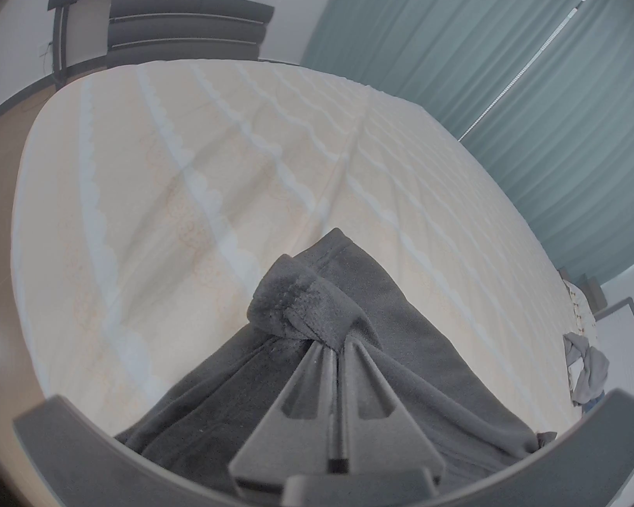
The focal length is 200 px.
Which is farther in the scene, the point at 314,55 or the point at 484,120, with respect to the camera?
the point at 314,55

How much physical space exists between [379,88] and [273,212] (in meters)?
1.69

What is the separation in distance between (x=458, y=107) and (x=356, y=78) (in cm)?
84.1

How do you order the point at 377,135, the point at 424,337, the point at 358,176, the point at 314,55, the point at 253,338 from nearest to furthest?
the point at 253,338, the point at 424,337, the point at 358,176, the point at 377,135, the point at 314,55

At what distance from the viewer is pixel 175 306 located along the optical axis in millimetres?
92

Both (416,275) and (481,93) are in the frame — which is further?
(481,93)

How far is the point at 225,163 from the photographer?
0.15m

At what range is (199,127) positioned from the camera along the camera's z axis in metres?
0.15

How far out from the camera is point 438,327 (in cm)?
15.8

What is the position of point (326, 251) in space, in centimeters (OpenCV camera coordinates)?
(0.7, -0.1, 14.4)

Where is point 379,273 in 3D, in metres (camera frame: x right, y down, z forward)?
(0.047, 0.016, 0.148)

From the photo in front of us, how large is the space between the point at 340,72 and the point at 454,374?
2.02 m

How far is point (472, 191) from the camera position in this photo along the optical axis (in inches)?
16.28

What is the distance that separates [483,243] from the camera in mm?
286

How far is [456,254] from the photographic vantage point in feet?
0.74

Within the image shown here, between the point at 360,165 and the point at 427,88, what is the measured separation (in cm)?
143.6

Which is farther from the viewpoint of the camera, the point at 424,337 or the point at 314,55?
the point at 314,55

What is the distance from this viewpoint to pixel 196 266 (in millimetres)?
106

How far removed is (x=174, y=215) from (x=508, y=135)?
5.270 ft

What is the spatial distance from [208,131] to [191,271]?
135mm

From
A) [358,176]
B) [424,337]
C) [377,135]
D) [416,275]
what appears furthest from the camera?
[377,135]

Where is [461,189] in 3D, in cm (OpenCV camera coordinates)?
(32.2, -13.9, 37.0)

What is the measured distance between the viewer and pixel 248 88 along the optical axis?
0.22 meters
